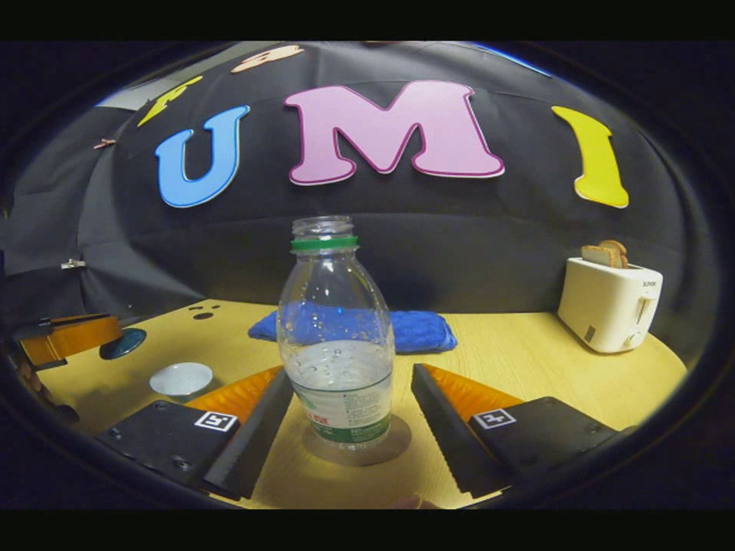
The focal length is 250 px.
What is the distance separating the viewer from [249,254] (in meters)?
0.590

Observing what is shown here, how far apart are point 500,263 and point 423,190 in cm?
25.3

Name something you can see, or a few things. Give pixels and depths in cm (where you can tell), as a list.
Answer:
- coaster (396,444)
- white toaster (609,304)
- lid (122,343)
- blue towel (423,331)
- desk (534,360): 32.9 cm
- bottle (337,344): 13.1 cm

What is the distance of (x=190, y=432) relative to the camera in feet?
0.170

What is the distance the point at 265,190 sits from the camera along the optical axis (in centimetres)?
54.4

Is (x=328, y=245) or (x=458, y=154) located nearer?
(x=328, y=245)

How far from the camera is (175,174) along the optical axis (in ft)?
1.681

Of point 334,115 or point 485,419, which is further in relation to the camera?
point 334,115

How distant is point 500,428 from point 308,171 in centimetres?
58.3

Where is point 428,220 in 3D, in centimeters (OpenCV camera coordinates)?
(13.2, -13.6, 52.4)

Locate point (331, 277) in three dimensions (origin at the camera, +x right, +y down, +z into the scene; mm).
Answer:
(-20, 1, 136)

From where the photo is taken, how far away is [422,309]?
599 mm

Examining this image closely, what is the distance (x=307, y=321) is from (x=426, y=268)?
46.3cm

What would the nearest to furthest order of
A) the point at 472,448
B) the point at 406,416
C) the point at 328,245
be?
1. the point at 472,448
2. the point at 328,245
3. the point at 406,416

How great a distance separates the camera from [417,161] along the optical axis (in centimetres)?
47.3

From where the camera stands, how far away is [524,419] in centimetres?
6.7

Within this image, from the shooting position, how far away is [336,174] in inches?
20.08

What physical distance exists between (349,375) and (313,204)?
494mm
